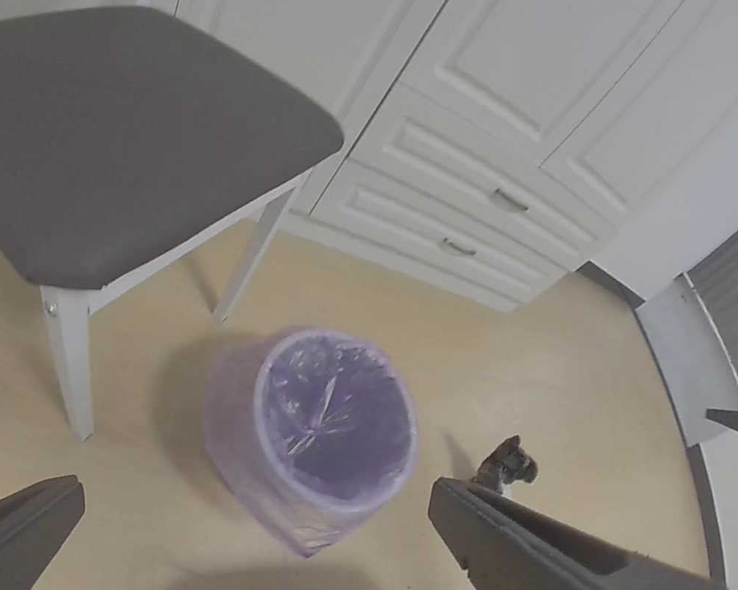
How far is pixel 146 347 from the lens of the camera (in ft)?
1.89

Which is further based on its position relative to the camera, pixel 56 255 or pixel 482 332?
pixel 482 332

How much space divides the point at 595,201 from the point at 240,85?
0.93 metres

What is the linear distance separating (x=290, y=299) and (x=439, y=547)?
0.60 metres

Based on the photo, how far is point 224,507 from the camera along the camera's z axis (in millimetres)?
515

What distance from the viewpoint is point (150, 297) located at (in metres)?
0.63

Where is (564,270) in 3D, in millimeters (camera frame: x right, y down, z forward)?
(599, -72, 1164)

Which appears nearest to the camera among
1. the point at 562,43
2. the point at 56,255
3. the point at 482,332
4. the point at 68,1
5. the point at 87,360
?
the point at 56,255

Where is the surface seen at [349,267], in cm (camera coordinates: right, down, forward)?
(-4.8, -7.1, 100.7)

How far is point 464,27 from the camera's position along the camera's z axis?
1.968ft

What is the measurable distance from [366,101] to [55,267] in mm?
655

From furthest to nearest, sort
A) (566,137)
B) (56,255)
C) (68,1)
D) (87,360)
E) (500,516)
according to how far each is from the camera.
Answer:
(566,137)
(68,1)
(87,360)
(56,255)
(500,516)

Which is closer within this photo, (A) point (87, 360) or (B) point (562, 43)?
(A) point (87, 360)

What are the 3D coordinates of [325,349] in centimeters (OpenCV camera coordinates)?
(-5.6, 7.2, 50.9)

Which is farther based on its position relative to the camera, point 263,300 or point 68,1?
point 263,300

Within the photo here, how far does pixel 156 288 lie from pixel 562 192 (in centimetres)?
94.8

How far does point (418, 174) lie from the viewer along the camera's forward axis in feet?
2.74

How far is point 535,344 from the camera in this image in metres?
1.36

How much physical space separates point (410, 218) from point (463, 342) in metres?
0.39

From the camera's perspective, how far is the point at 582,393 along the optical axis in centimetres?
138.7

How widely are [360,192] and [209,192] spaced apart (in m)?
0.64

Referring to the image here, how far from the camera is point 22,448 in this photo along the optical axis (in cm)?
37.2

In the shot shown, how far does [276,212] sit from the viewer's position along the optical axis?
1.687ft
